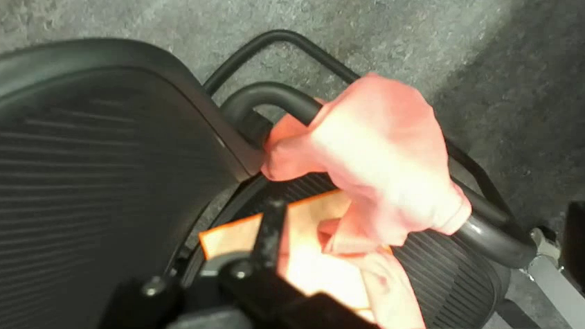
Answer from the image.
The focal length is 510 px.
distance camera the spot at pixel (512, 27)
[centimeters] Answer in a sentence.
The depth of the spot at pixel (512, 27) is 107.9 cm.
What's the camera depth reading for the black armrest at pixel (286, 98) in centimeters? Answer in a sentence.
The z-distance from the camera to the black armrest at pixel (286, 98) is 49.3 cm.
Range to the spot at pixel (466, 221) in centimeters? Answer in a sentence.
The spot at pixel (466, 221) is at a depth of 49.9 cm.
Need depth of the spot at pixel (248, 9) from the camera. [centimeters] Answer in a sentence.
The spot at pixel (248, 9) is at a depth of 114.7 cm.
Which has more distance from the camera: the spot at pixel (363, 217) or the spot at pixel (31, 122)? Answer in a sentence.
Between the spot at pixel (31, 122) and the spot at pixel (363, 217), the one lying at greater depth is the spot at pixel (363, 217).
Quick one: depth of the spot at pixel (520, 328) in centimeters? Answer in a sentence.
Along the camera's viewing axis, the spot at pixel (520, 328) is 114.4 cm out.
